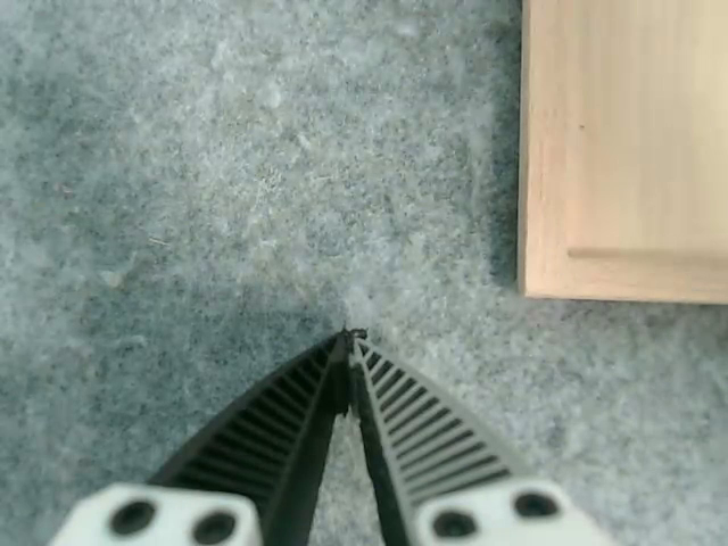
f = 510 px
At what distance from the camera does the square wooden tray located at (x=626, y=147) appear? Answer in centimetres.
13.2 cm.
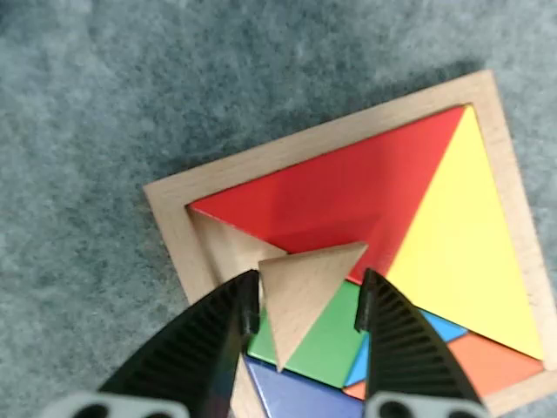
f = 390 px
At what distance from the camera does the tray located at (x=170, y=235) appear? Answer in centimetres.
12.6 cm.
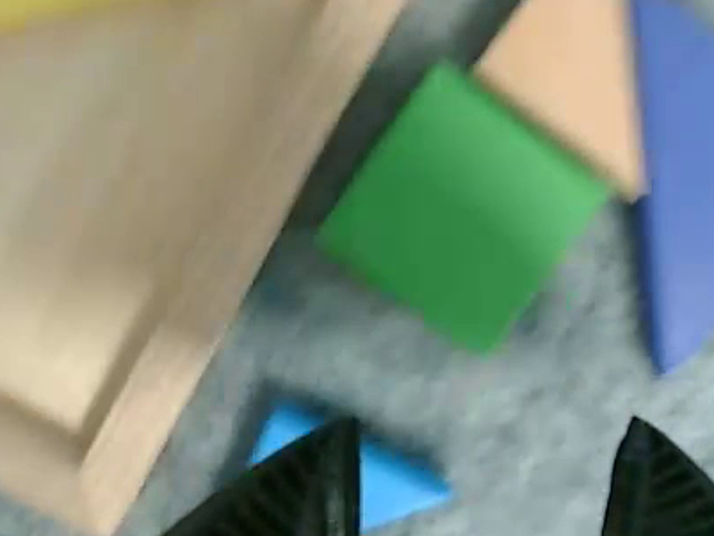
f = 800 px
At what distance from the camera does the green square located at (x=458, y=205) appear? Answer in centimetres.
13.2 cm.
